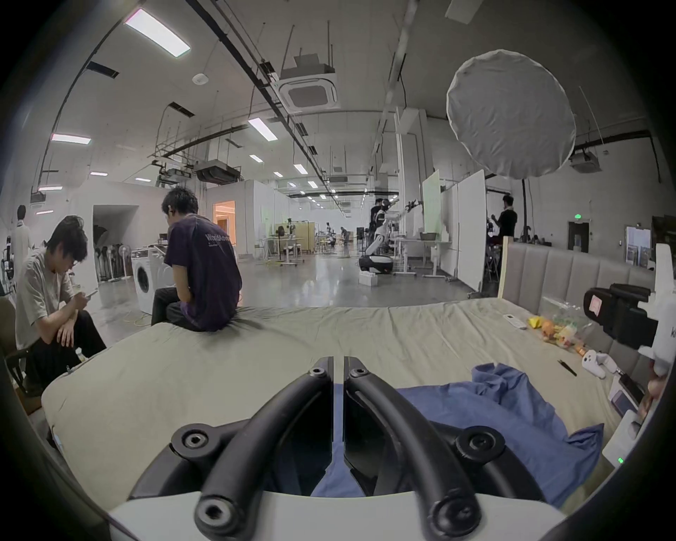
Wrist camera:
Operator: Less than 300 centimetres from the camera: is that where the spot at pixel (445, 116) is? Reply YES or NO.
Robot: NO
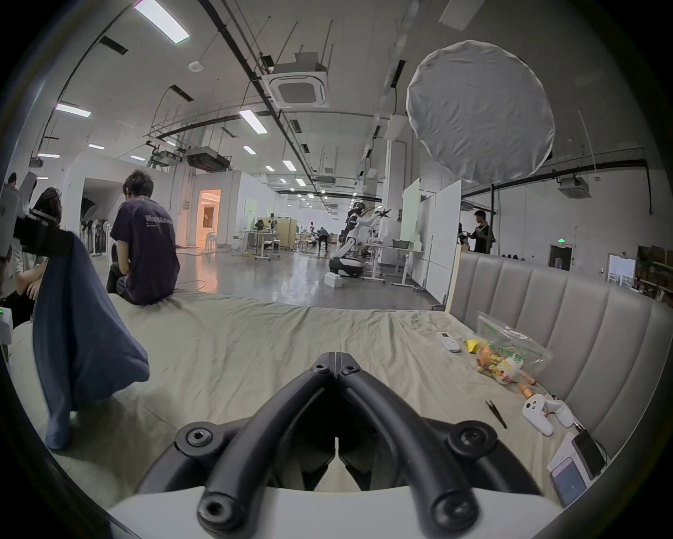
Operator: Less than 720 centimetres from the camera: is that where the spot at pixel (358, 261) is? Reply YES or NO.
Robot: YES
